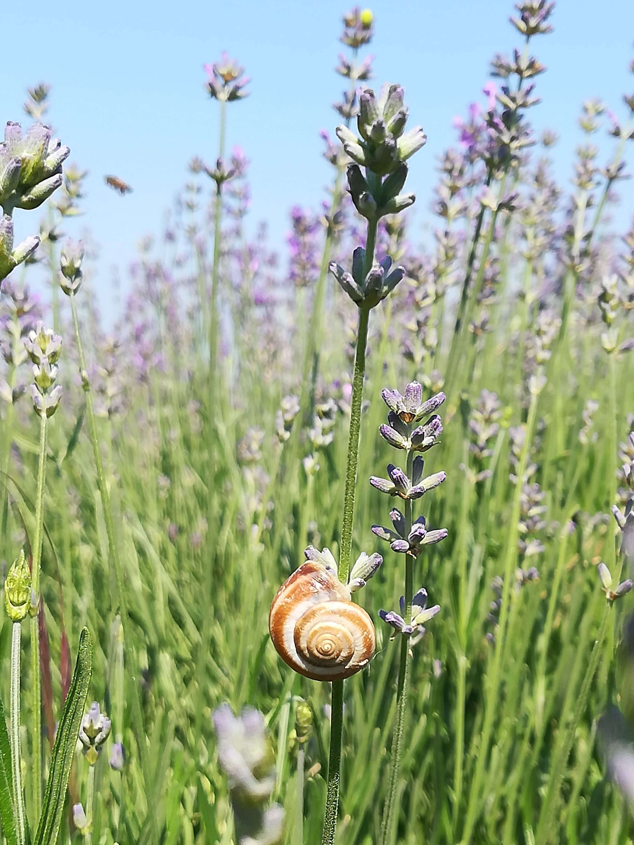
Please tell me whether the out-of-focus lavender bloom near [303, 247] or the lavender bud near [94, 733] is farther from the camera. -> Farther: the out-of-focus lavender bloom
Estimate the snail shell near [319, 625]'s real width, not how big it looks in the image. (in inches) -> Looks like 0.8 inches.
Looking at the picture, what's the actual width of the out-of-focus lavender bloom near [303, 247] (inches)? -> 0.6 inches, roughly.
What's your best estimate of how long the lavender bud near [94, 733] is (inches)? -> I'd say 0.5 inches.
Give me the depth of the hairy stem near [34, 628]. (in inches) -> About 8.9 inches.
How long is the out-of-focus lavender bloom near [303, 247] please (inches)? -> 1.5 inches.
